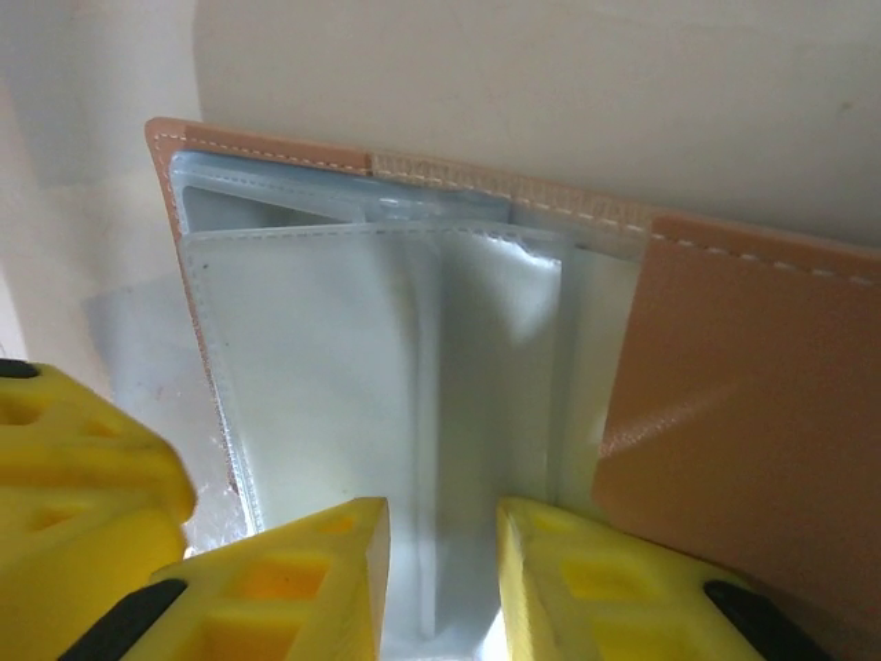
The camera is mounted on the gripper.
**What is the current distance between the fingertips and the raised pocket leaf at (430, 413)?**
0.022m

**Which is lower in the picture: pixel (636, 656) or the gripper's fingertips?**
pixel (636, 656)

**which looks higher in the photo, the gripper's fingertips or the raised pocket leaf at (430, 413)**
the raised pocket leaf at (430, 413)

